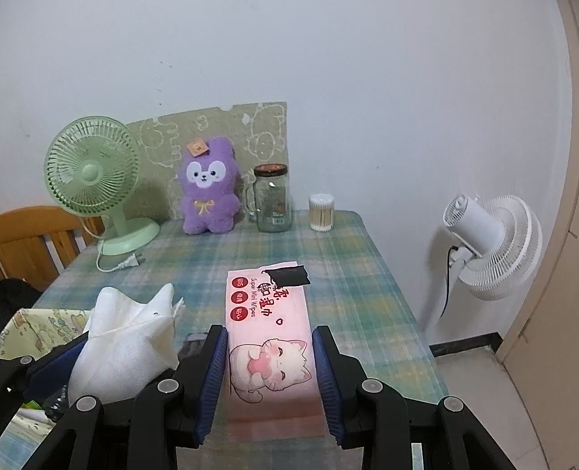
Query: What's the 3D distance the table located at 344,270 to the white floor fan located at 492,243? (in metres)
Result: roughly 0.416 metres
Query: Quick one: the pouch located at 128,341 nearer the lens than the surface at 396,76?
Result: yes
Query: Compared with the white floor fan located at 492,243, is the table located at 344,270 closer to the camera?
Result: yes
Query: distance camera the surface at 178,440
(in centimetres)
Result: roughly 5.7 centimetres
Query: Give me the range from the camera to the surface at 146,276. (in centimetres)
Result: roughly 47.3 centimetres
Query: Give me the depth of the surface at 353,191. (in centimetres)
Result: roughly 70.4 centimetres
